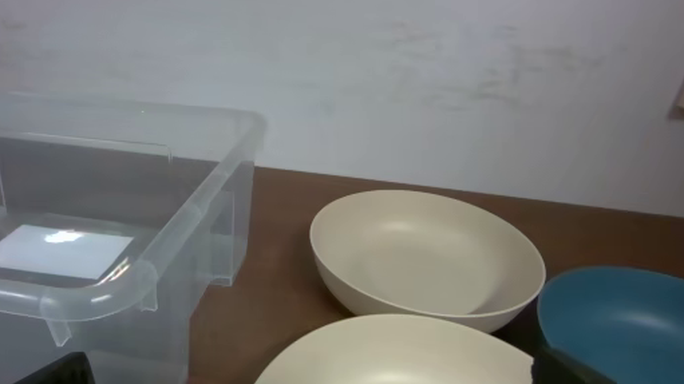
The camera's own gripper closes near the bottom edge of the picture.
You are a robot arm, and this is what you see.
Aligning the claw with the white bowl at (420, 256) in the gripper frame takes 12.0 cm to the right and 15.2 cm down.
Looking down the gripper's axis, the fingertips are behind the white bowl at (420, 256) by 32.0 cm.
